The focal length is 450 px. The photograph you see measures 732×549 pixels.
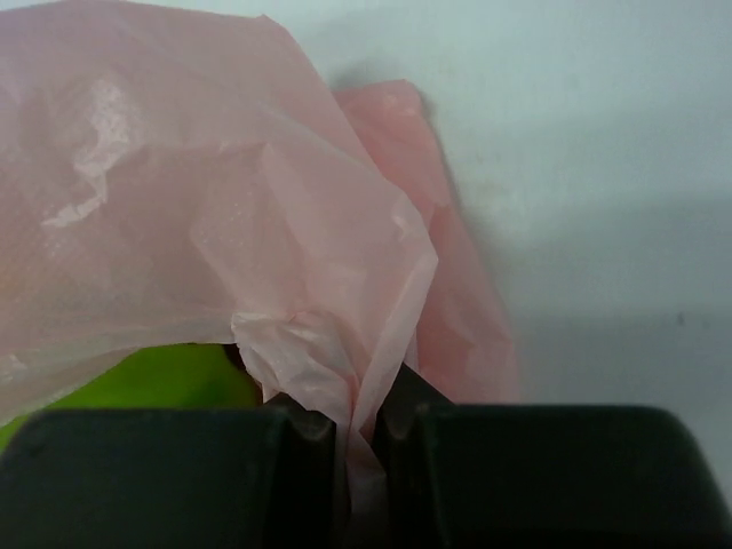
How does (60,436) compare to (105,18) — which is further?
(105,18)

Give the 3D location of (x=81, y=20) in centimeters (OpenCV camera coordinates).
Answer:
(-6.7, -6.1, 10.7)

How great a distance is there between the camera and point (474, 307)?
0.14 metres

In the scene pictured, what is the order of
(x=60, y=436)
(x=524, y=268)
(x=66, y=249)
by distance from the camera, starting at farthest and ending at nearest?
(x=524, y=268) → (x=66, y=249) → (x=60, y=436)

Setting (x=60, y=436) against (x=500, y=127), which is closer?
(x=60, y=436)

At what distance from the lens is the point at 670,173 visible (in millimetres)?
119

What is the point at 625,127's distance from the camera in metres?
0.12

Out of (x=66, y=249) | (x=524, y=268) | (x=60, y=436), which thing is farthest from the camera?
(x=524, y=268)

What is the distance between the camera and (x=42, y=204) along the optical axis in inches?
4.01

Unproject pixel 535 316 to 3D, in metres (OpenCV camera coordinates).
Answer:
(0.052, 0.013, 0.133)

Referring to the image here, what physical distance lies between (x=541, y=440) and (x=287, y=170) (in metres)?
0.10

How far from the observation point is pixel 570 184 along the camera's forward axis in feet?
0.42

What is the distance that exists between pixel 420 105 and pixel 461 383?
0.290 feet

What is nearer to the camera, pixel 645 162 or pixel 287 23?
pixel 645 162

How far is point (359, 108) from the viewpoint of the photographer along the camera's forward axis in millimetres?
151

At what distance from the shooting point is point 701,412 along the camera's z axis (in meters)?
0.12

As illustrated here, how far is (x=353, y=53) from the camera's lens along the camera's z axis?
6.07 inches

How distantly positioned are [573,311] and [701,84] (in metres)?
0.07

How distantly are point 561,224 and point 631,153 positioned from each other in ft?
0.09

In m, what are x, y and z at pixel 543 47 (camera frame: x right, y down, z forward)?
(0.053, -0.066, 0.130)

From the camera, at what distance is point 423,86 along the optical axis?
0.14 m

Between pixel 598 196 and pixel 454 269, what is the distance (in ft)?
0.15

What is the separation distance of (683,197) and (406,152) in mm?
79
